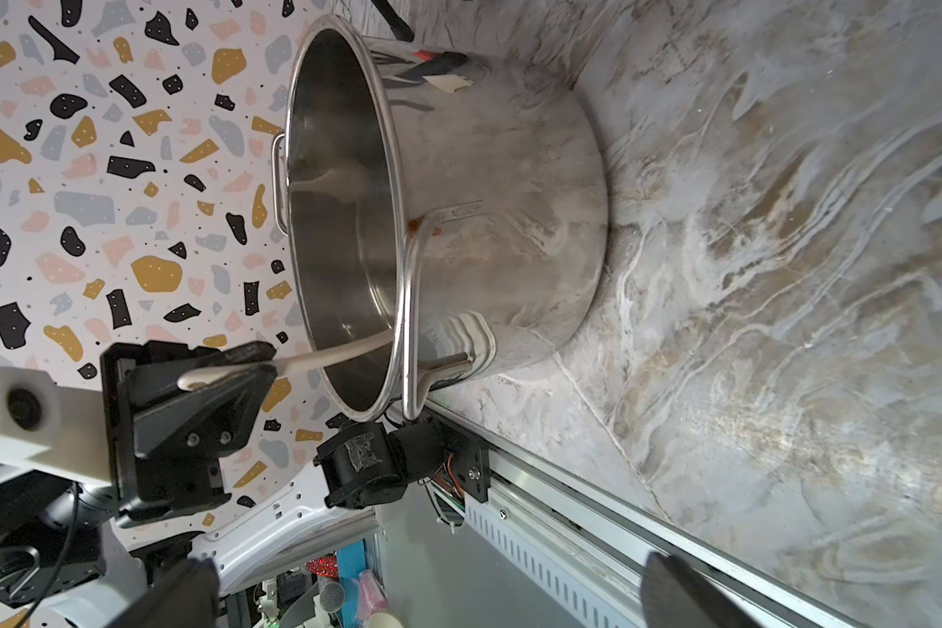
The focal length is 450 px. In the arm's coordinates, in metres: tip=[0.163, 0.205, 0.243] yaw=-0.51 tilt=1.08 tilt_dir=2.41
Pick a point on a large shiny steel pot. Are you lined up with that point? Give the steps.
Large shiny steel pot: at (441, 179)
Spot straight below the gripper: (893, 377)
Gap right in the image ≈ -0.149 m
Gap up in the image ≈ 0.080 m
Image right, in the arm's axes = (cos(yaw), sin(yaw)) = (cos(-0.51), sin(-0.51)) = (0.873, -0.488)
Image up, in the arm's axes = (-sin(yaw), cos(yaw)) = (0.488, 0.873)
Move = gap right × image right + gap up × image up = -0.149 × (0.873, -0.488) + 0.080 × (0.488, 0.873) = (-0.091, 0.143) m
Goal = tip + move = (0.163, 0.205) + (-0.091, 0.143) = (0.072, 0.348) m
Length of the move = √((-0.091)² + 0.143²) = 0.169 m
Lined up (within 0.02 m)? 0.169 ≥ 0.02, so no
